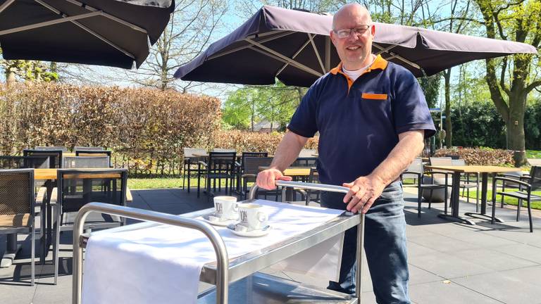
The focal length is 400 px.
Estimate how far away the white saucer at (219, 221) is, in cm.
137.0
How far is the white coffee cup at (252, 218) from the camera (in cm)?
123.7
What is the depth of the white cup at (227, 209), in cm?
140.3
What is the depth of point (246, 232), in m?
1.20
